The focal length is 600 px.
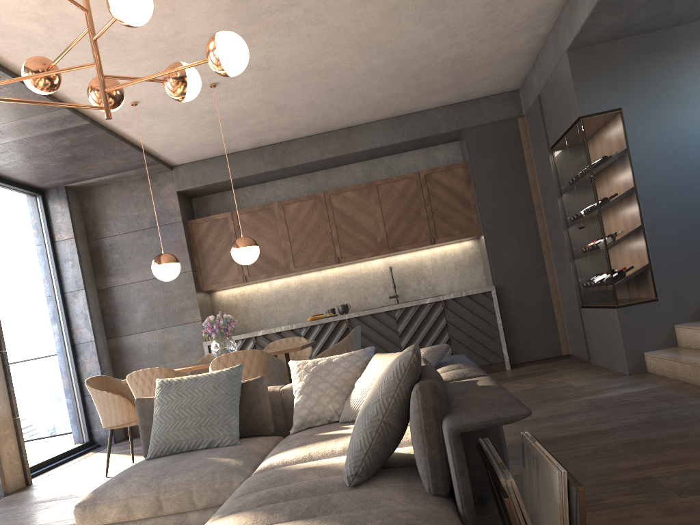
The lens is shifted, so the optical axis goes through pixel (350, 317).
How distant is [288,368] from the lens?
525cm

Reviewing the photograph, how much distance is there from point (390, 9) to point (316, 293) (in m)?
3.73

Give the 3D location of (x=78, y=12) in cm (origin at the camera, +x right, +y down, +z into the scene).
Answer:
(-165, -186, 368)

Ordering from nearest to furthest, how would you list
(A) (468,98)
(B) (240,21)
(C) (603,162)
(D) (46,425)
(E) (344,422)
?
1. (E) (344,422)
2. (B) (240,21)
3. (C) (603,162)
4. (D) (46,425)
5. (A) (468,98)

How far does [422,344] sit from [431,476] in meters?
5.02

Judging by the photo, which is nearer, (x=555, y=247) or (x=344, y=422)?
(x=344, y=422)

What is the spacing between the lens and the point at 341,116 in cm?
651

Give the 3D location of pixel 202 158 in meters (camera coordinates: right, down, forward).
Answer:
(-1.73, -1.85, 7.05)

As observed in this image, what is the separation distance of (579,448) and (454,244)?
4.39m

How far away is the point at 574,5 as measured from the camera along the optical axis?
4656 millimetres

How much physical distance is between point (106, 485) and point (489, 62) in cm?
502

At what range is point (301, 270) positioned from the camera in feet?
23.4

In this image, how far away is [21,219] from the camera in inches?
254

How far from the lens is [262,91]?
5415 mm

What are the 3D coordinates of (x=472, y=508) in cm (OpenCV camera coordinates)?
(35, 55, 174)

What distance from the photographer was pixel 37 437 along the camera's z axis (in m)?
6.03

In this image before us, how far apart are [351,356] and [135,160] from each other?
430 cm

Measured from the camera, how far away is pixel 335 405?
3.23 m

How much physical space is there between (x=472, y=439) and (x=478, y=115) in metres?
5.14

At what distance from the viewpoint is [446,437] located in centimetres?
175

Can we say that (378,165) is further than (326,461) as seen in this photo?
Yes

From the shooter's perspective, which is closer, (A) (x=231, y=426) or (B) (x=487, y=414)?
(B) (x=487, y=414)

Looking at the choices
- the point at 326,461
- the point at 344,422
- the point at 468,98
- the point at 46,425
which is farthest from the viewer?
the point at 468,98
